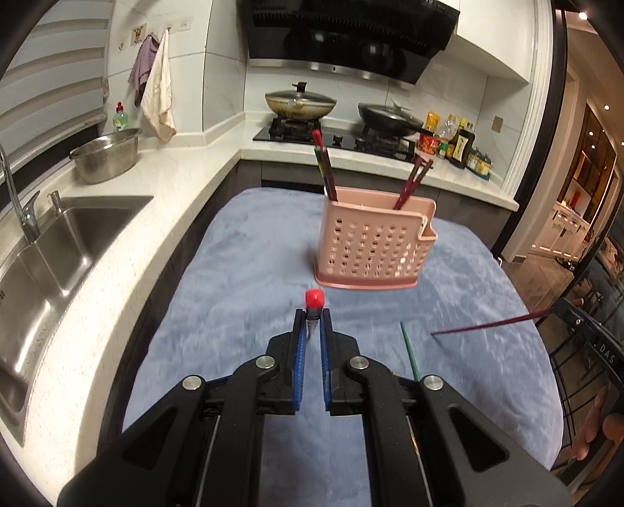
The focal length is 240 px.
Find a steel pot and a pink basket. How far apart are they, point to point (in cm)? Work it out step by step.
Steel pot: pixel (295, 104), depth ≈ 82.5 cm
Pink basket: pixel (371, 245), depth ≈ 33.9 cm
Gap across the image ≈ 59.9 cm
Depth gap = 82.5 − 33.9 = 48.6 cm
Straight-line distance = √(gap across the image² + depth gap²) = √(59.9² + 48.6²) = 77.1 cm
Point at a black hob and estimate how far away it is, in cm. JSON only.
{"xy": [280, 131], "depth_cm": 92.9}
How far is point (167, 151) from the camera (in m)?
0.702
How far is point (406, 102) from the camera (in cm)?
111.9
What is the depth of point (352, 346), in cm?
8.8
